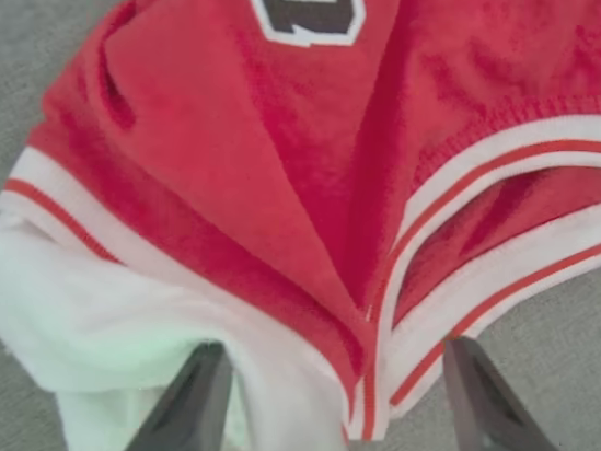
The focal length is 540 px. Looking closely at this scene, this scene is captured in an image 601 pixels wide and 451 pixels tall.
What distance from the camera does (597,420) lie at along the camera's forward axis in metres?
0.197

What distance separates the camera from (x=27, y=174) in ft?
0.443

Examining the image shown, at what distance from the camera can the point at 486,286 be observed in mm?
175

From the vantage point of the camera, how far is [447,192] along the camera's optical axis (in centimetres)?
16.2

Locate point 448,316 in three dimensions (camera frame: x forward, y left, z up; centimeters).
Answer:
(17.3, -4.9, -3.0)

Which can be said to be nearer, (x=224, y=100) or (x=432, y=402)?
(x=224, y=100)

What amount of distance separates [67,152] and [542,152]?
0.444ft

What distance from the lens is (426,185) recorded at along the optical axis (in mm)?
161

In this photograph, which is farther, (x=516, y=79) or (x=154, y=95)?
(x=516, y=79)

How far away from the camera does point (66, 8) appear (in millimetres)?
160

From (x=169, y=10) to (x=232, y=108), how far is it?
2.4cm

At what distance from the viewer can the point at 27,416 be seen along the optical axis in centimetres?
15.5

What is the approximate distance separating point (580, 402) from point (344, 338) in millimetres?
117

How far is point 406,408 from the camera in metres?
0.171

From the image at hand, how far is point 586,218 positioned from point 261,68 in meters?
0.125

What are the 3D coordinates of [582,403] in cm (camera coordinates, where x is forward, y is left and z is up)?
(19.4, -10.9, -6.9)

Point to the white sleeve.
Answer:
[108, 323]
